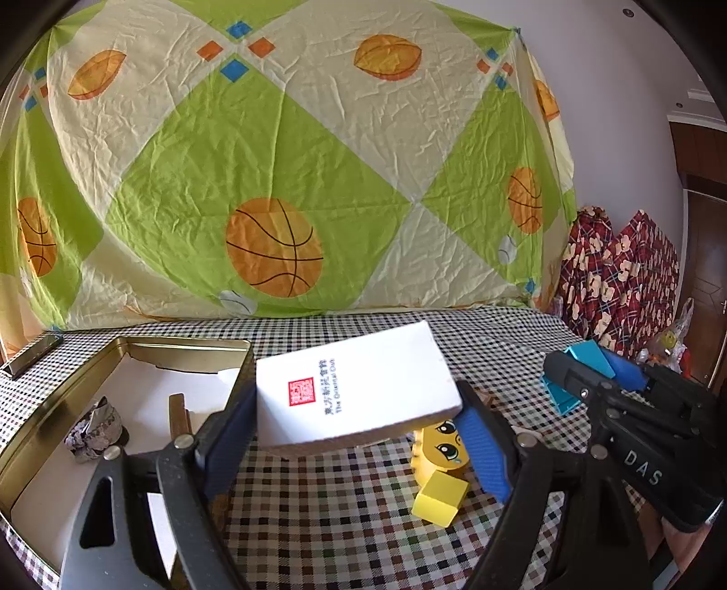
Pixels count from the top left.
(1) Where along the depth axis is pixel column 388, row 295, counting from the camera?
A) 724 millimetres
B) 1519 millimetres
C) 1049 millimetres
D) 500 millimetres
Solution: D
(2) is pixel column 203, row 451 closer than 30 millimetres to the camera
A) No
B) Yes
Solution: A
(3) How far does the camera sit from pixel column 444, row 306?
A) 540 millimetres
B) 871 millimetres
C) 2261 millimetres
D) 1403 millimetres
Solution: A
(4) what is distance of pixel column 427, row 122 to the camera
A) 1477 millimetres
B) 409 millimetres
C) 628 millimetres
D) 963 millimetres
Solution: B
